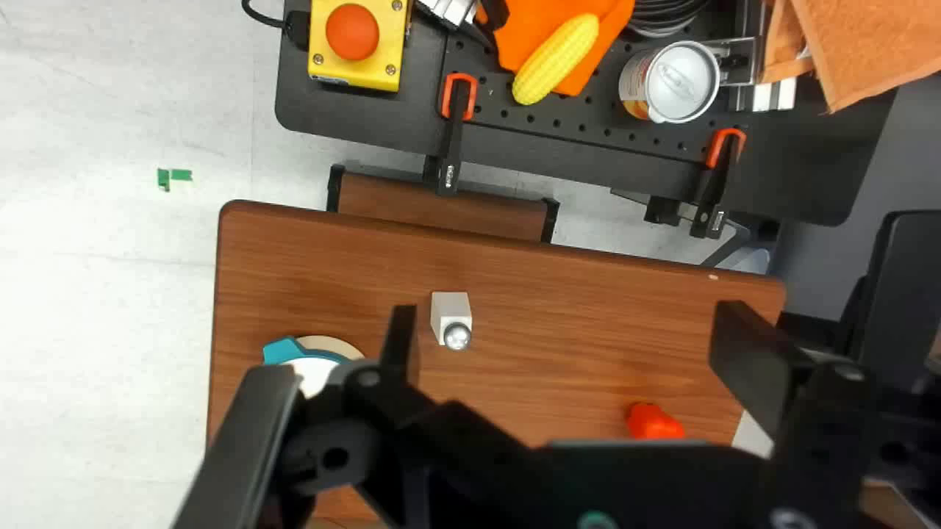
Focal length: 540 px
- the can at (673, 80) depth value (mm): 445
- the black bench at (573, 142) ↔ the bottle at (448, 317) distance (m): 0.21
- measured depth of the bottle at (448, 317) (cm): 50
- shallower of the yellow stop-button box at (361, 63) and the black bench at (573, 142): yellow stop-button box
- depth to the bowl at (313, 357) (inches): 19
